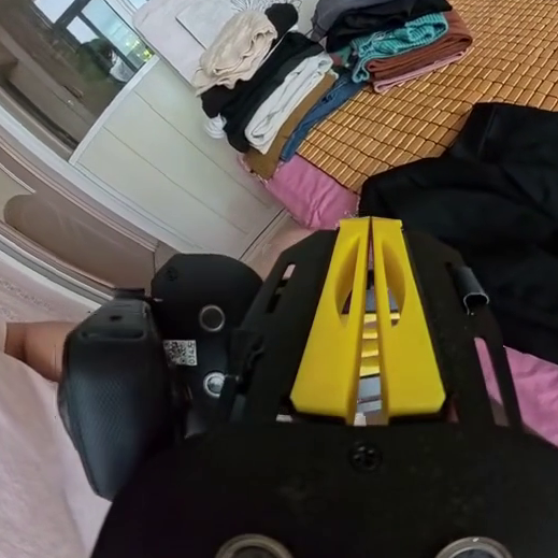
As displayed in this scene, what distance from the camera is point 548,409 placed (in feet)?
0.660

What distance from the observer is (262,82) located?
1.736ft

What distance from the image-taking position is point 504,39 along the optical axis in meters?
0.343

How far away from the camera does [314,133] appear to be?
0.601 meters

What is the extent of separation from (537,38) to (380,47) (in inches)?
12.69

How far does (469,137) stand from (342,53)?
35.8 cm

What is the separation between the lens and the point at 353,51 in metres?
0.476

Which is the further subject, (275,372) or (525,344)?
(525,344)

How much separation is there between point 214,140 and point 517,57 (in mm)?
942

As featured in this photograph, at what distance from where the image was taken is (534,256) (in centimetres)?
21.5

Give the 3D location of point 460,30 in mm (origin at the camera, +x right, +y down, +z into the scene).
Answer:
(303, -447, 349)

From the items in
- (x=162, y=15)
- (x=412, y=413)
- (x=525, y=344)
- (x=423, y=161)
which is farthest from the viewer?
(x=162, y=15)

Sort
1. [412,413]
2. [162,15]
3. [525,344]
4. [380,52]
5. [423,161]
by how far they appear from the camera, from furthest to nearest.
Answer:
[162,15], [380,52], [423,161], [525,344], [412,413]

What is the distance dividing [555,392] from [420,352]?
271 millimetres

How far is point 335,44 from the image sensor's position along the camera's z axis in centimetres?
46.8

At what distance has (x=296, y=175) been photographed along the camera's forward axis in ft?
1.947

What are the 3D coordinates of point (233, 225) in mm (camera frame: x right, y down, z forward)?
(-190, -214, 1245)

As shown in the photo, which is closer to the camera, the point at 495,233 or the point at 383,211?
the point at 495,233

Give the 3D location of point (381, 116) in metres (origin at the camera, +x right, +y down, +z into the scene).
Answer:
(0.181, -0.303, 0.486)

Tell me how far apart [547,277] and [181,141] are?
3.473ft

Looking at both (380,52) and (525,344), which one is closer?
(525,344)

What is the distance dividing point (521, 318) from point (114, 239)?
2.092 meters

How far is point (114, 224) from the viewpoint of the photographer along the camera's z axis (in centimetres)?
192.6
